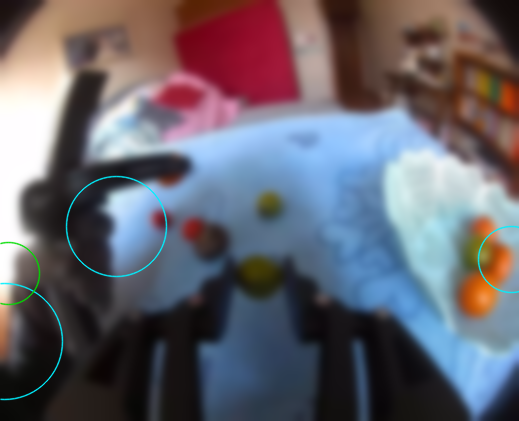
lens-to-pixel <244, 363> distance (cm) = 12
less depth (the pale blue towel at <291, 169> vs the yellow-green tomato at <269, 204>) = yellow-green tomato
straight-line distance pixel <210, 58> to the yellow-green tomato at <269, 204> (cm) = 331
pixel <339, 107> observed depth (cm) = 157
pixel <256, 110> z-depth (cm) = 193
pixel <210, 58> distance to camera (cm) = 237
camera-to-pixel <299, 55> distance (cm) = 235
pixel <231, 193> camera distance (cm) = 28
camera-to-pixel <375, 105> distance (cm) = 275
